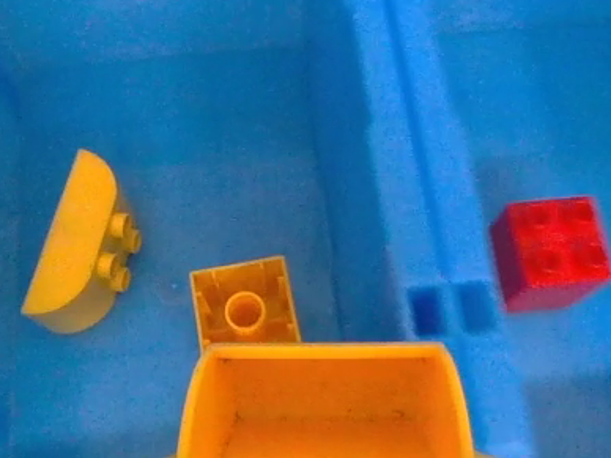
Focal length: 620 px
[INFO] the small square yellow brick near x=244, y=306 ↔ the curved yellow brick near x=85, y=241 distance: 6 centimetres
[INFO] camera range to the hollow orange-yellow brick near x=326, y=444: 8 centimetres
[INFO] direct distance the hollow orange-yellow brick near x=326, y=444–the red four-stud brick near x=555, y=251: 16 centimetres
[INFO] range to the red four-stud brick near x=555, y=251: 21 centimetres
